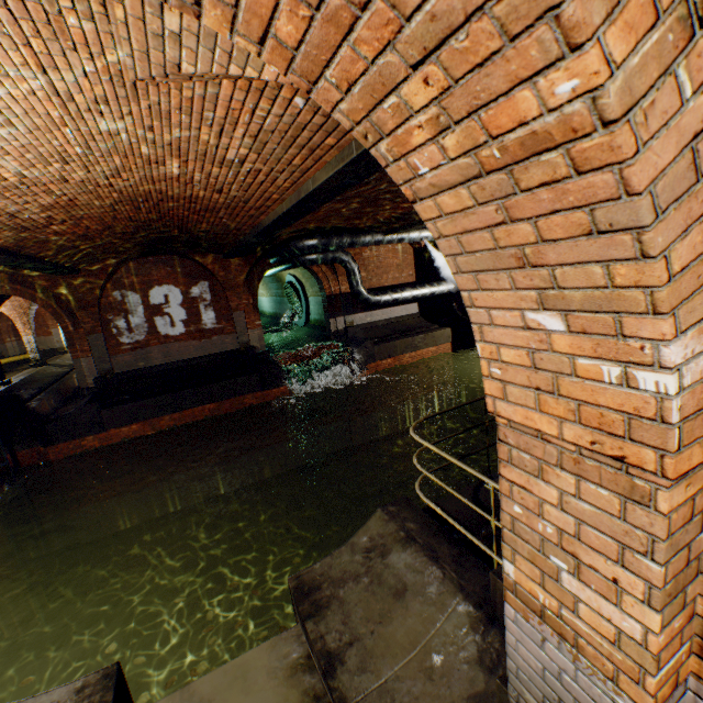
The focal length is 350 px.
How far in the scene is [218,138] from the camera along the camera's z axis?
141 inches

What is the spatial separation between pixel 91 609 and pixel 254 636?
16.5 ft

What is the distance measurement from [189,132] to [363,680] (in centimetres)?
516

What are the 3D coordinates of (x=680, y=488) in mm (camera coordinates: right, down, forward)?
(1049, 436, 1121)

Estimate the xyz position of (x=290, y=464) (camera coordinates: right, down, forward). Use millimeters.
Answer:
(-2489, 4597, 14352)

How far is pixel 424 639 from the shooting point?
303 cm

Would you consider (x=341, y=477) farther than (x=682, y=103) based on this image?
Yes

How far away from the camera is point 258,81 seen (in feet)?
8.57

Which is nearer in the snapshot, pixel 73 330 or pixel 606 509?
pixel 606 509

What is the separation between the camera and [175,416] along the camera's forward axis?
1220 centimetres

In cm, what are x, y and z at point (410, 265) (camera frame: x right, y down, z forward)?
(304, -447, 1820)

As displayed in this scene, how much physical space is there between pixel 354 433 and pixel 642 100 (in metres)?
15.3

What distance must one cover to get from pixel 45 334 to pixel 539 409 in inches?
1455

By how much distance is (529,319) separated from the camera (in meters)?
1.25

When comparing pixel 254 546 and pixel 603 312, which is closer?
pixel 603 312

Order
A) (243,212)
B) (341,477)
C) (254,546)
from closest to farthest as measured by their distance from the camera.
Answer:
(243,212)
(254,546)
(341,477)

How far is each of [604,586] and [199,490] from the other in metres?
13.9

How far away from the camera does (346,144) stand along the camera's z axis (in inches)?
138

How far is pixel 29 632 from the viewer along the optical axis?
9477mm

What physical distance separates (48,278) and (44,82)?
11.4m

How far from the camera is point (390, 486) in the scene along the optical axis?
13.8 metres

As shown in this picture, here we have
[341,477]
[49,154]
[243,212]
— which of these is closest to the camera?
[49,154]

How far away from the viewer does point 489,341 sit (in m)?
1.48
